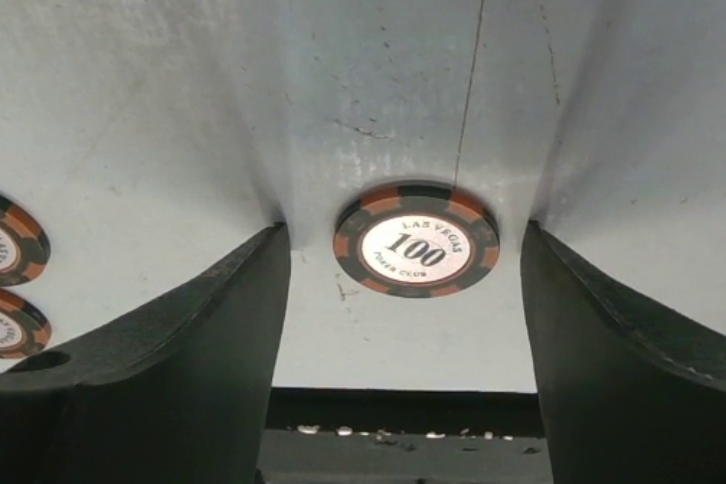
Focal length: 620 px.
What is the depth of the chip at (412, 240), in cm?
14.8
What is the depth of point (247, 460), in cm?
11.0
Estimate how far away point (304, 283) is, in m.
0.165
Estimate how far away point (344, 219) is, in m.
0.143
